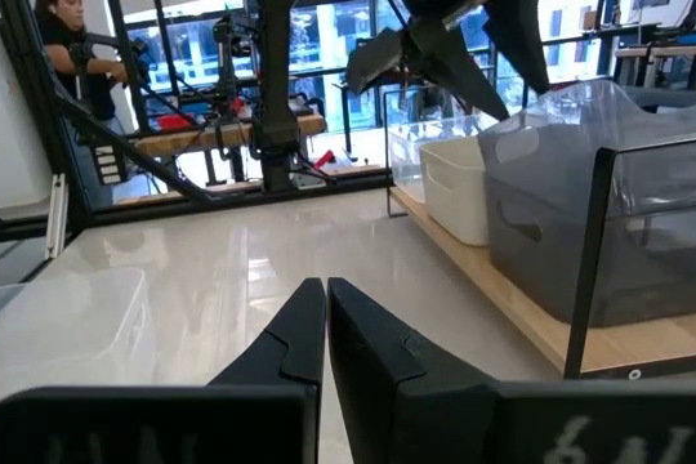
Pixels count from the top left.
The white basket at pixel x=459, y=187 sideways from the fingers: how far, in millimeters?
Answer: right 150 millimeters
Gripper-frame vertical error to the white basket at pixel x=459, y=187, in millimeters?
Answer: down 48 millimeters
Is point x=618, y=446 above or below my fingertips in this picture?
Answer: below
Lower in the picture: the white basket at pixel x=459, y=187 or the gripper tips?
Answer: the gripper tips
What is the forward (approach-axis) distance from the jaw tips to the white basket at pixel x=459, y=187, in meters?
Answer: 0.308 meters
